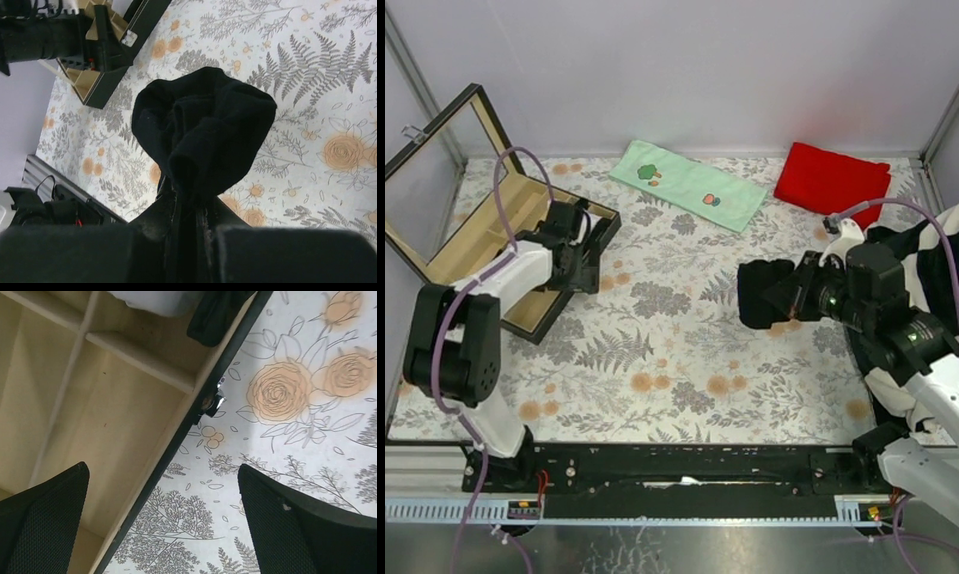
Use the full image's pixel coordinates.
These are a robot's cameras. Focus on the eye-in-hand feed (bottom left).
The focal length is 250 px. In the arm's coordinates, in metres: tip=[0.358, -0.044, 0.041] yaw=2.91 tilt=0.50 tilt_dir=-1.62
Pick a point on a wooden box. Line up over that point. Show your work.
Wooden box: pixel (111, 408)
Where the gripper would land: (164, 467)
Gap right in the image ≈ -0.040 m
Gap up in the image ≈ 0.023 m
Image right, in the arm's axes = (cos(yaw), sin(yaw)) = (cos(2.91), sin(2.91)) = (-0.973, 0.230)
Image up, in the arm's axes = (-sin(yaw), cos(yaw)) = (-0.230, -0.973)
Move = gap right · image right + gap up · image up = -0.040 · (-0.973, 0.230) + 0.023 · (-0.230, -0.973) = (0.034, -0.032) m
Goal = tip + move = (0.358, -0.044) + (0.034, -0.032) = (0.392, -0.076) m
Length of the move = √(0.034² + (-0.032)²) = 0.047 m
Lined up to begin with (within 0.02 m)? 0.047 ≥ 0.02, so no
